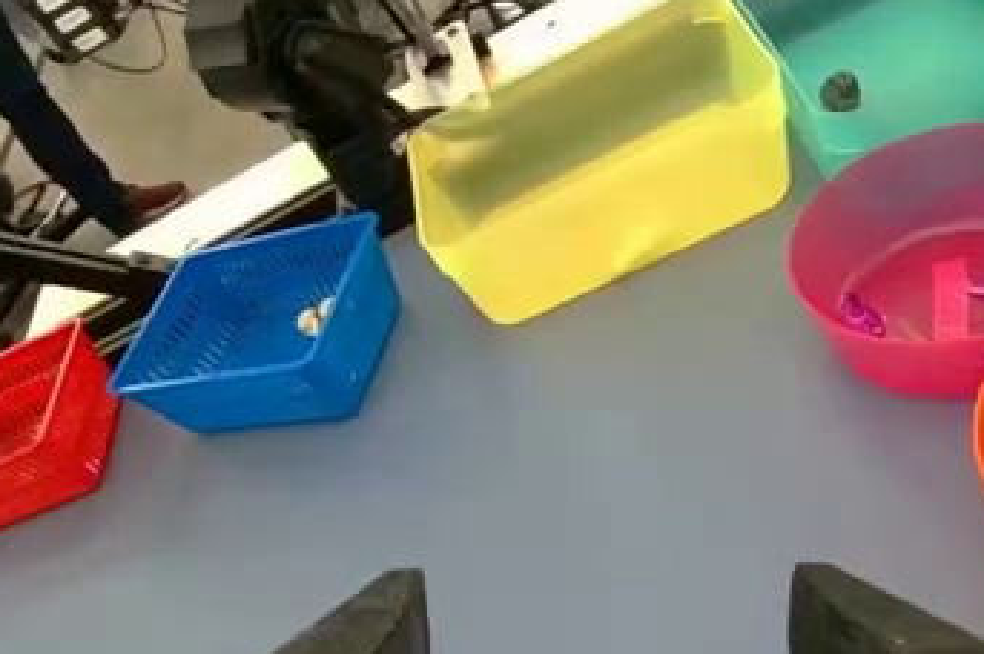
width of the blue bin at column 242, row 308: 16.5 centimeters
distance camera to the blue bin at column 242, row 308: 59.7 centimeters
